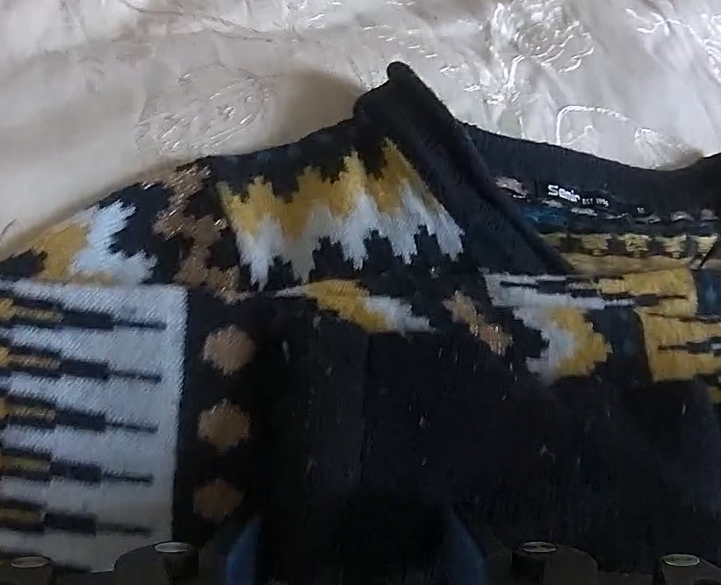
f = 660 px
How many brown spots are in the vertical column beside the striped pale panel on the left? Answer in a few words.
Three brown spots
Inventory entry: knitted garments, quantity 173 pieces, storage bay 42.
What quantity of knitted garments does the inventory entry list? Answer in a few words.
173 pieces
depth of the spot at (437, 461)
I'd say 15.8 centimetres.
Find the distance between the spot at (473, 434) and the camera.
It's 16.4 centimetres away.
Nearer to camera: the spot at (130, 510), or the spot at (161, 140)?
The spot at (130, 510), it seems.
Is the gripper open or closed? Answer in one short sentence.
The gripper is open.
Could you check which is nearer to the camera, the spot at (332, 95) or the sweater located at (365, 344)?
The sweater located at (365, 344) is closer.
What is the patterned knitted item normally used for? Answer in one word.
Wearing
